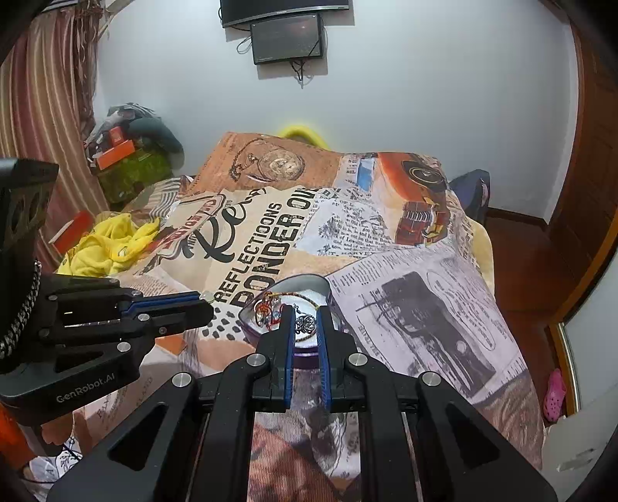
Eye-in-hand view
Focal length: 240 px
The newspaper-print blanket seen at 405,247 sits 0.35 metres from the camera.
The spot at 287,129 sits 1.31 metres from the camera.
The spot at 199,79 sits 1.13 metres from the camera.
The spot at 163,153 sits 1.46 metres from the camera.
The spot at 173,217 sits 0.55 metres from the camera.
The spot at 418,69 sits 0.89 metres from the camera.
